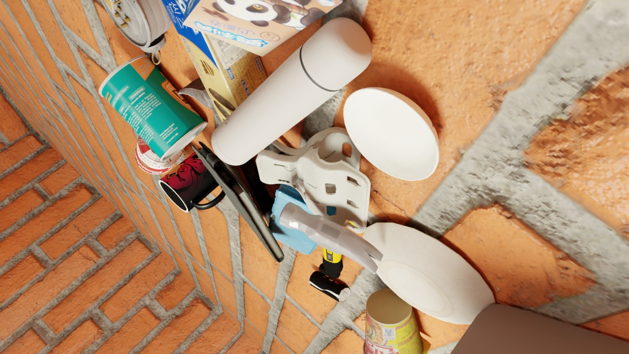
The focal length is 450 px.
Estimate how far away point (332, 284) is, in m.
0.838
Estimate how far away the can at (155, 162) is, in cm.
92.0
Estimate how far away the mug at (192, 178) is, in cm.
87.1
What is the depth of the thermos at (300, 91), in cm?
44.7
